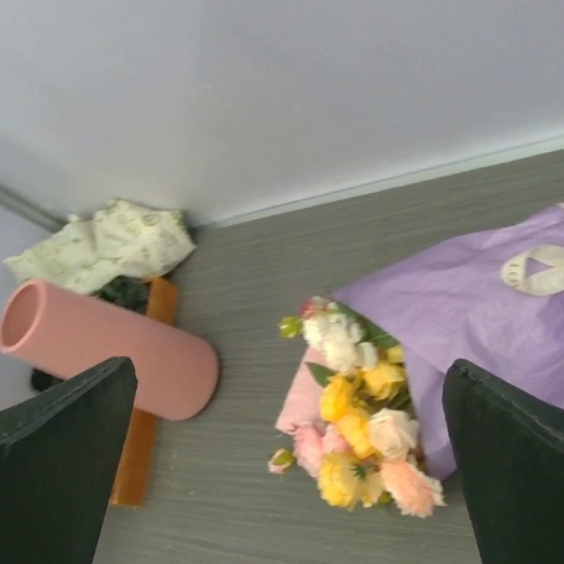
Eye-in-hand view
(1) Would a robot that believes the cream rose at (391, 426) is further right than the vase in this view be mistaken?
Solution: no
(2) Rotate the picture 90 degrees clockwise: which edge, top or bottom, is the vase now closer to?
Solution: top
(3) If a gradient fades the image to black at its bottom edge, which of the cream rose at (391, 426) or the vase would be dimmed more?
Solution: the cream rose
